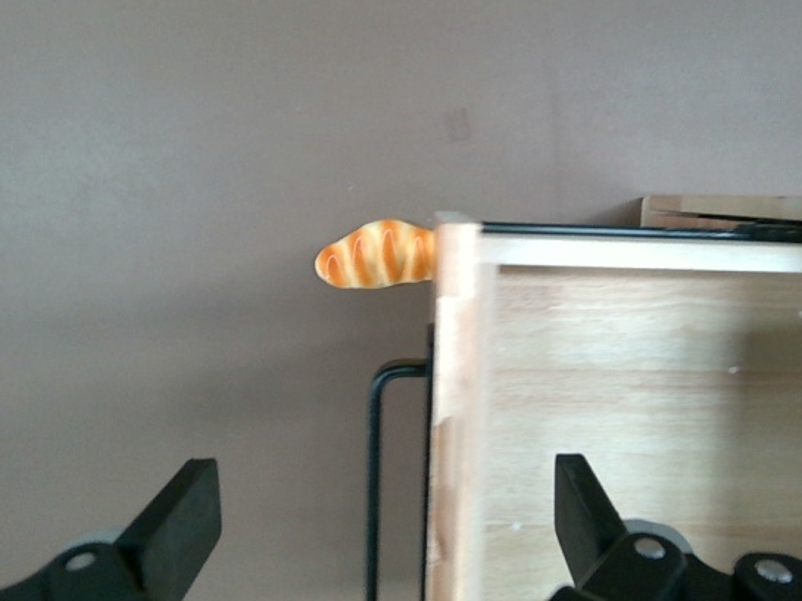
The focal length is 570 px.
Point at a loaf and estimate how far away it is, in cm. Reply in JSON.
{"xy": [374, 254], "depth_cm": 52.3}
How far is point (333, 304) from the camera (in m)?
0.563
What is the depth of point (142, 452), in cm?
57.5
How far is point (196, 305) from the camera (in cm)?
56.0
